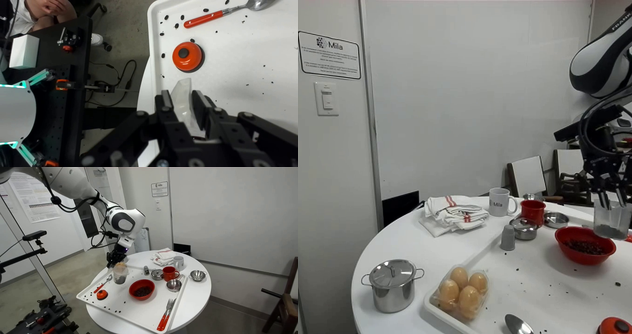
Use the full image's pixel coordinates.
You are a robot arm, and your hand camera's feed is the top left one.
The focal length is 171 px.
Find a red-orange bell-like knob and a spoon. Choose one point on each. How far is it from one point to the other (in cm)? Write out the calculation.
Red-orange bell-like knob: pixel (187, 56), depth ≈ 36.8 cm
Spoon: pixel (204, 20), depth ≈ 38.7 cm
Difference in the image plane ≈ 9.7 cm
Depth difference = 38.7 − 36.8 = 1.9 cm
Straight-line distance = √(difference in the image plane² + depth difference²) = √(9.7² + 1.9²) = 9.9 cm
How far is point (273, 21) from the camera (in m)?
0.332
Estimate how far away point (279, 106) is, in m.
0.311
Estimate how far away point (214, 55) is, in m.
0.378
